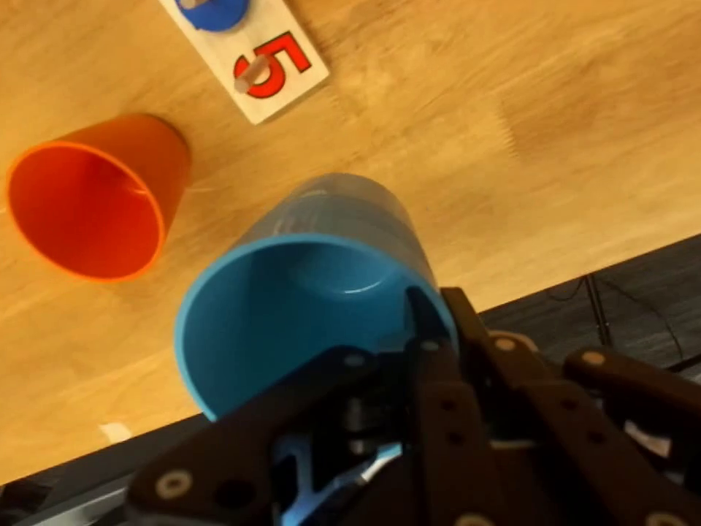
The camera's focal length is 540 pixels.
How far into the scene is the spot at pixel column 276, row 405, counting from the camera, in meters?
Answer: 0.102 m
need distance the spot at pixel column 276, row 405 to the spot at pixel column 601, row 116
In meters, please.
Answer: 0.279 m
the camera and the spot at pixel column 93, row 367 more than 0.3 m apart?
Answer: yes
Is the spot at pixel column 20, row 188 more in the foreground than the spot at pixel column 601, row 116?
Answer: yes
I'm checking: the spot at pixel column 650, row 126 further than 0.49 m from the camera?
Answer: no
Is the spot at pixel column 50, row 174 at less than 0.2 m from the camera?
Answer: no
